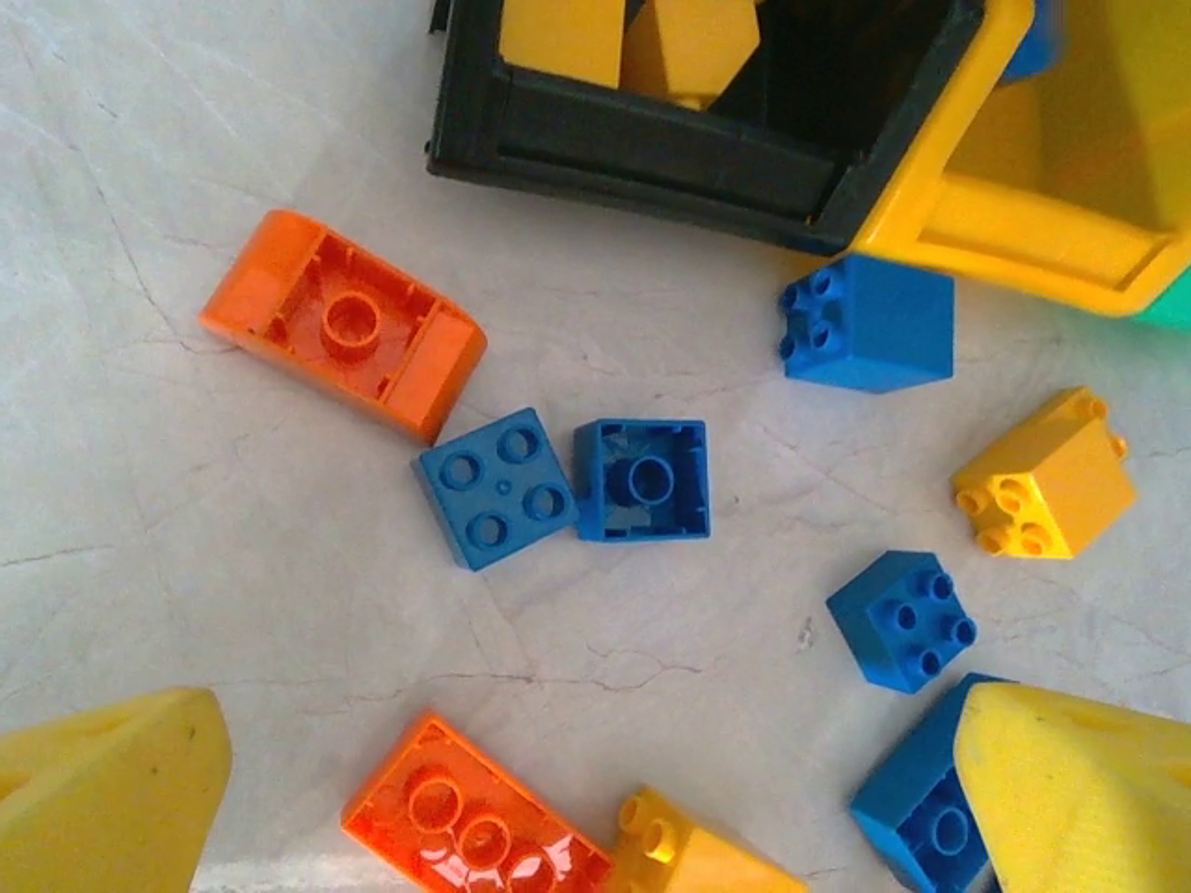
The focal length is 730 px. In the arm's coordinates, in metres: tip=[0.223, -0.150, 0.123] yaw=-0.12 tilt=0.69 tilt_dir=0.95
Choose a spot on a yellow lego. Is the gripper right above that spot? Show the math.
Yellow lego: at (663, 854)
Going straight down, the gripper lands at: (437, 638)
Offset right in the image ≈ 0.051 m
Offset up in the image ≈ -0.051 m
Image right, in the arm's axes = (cos(yaw), sin(yaw)) = (cos(-0.12), sin(-0.12)) = (0.993, -0.120)
Image up, in the arm's axes = (-sin(yaw), cos(yaw)) = (0.120, 0.993)
Move = offset right · image right + offset up · image up = 0.051 · (0.993, -0.120) + (-0.051) · (0.120, 0.993) = (0.045, -0.057) m
Target = tip + move = (0.223, -0.150) + (0.045, -0.057) = (0.268, -0.207) m
Length of the move = √(0.045² + (-0.057)²) = 0.073 m
Lined up (within 0.02 m)? 0.073 ≥ 0.02, so no
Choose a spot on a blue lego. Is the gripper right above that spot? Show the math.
Blue lego: at (869, 324)
Going straight down, the gripper lands at: (437, 638)
Offset right in the image ≈ 0.115 m
Offset up in the image ≈ 0.085 m
Image right, in the arm's axes = (cos(yaw), sin(yaw)) = (cos(-0.12), sin(-0.12)) = (0.993, -0.120)
Image up, in the arm's axes = (-sin(yaw), cos(yaw)) = (0.120, 0.993)
Move = offset right · image right + offset up · image up = 0.115 · (0.993, -0.120) + 0.085 · (0.120, 0.993) = (0.124, 0.071) m
Target = tip + move = (0.223, -0.150) + (0.124, 0.071) = (0.347, -0.079) m
Length of the move = √(0.124² + 0.071²) = 0.143 m
Lined up (within 0.02 m)? 0.143 ≥ 0.02, so no
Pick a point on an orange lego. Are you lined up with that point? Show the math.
Orange lego: at (317, 306)
Going straight down, the gripper lands at: (437, 638)
Offset right in the image ≈ -0.034 m
Offset up in the image ≈ 0.079 m
Image right, in the arm's axes = (cos(yaw), sin(yaw)) = (cos(-0.12), sin(-0.12)) = (0.993, -0.120)
Image up, in the arm's axes = (-sin(yaw), cos(yaw)) = (0.120, 0.993)
Move = offset right · image right + offset up · image up = -0.034 · (0.993, -0.120) + 0.079 · (0.120, 0.993) = (-0.024, 0.083) m
Target = tip + move = (0.223, -0.150) + (-0.024, 0.083) = (0.199, -0.067) m
Length of the move = √((-0.024)² + 0.083²) = 0.086 m
Lined up (within 0.02 m)? 0.086 ≥ 0.02, so no
